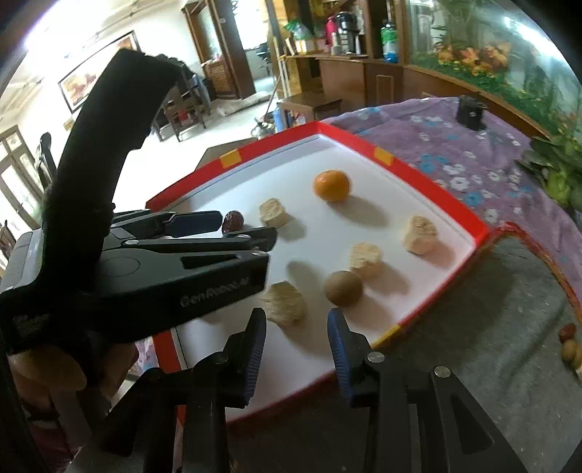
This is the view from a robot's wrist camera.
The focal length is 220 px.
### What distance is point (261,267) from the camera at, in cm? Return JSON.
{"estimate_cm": 9.9}

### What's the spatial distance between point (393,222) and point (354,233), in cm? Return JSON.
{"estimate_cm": 3.7}

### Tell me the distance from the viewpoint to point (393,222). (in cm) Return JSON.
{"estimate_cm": 17.8}

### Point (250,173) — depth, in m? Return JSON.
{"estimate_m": 0.254}

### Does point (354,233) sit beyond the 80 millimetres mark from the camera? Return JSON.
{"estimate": true}

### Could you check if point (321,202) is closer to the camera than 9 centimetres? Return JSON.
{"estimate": false}

